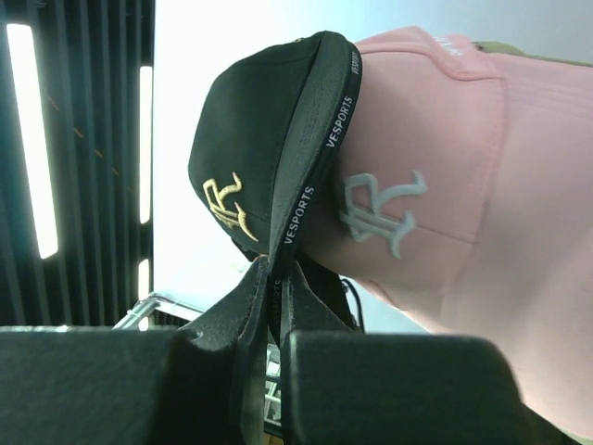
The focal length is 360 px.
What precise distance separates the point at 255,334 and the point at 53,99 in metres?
2.39

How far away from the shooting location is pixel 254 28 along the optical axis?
68.8 cm

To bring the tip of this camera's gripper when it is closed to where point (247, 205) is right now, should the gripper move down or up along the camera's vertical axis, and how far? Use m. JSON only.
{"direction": "up", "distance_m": 0.028}

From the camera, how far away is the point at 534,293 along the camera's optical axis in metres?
0.15

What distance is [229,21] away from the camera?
2.274ft

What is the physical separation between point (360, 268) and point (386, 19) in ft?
1.95

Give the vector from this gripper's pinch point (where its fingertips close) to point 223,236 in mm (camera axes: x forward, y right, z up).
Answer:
(740, -166, -22)

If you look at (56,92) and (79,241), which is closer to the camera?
(56,92)

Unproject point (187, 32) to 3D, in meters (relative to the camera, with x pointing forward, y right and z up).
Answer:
(0.719, -0.214, 0.376)

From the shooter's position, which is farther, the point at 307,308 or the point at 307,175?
the point at 307,175

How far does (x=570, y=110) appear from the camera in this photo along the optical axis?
5.83 inches

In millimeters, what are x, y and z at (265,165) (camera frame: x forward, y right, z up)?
(191, -15, 29)

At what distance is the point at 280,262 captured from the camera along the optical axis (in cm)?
12.0

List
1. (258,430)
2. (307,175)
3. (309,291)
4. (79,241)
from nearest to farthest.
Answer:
(258,430) → (309,291) → (307,175) → (79,241)

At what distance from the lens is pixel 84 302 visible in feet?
8.57

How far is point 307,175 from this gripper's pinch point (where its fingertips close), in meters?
0.04

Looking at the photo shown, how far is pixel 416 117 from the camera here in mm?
169

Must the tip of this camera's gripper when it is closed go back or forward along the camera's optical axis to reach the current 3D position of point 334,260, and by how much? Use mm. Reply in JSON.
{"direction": "forward", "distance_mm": 51}

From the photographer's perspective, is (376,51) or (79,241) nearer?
(376,51)

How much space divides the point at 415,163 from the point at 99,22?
2547 mm

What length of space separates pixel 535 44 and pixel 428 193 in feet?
2.02

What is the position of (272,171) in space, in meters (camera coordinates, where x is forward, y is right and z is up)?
(0.186, -0.011, 0.025)

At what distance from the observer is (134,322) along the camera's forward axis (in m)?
0.93

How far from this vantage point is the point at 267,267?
0.13 m

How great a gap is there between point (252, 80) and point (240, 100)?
0.01 m

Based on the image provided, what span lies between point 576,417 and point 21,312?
2613mm

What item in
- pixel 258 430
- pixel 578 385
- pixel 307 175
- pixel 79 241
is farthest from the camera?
pixel 79 241
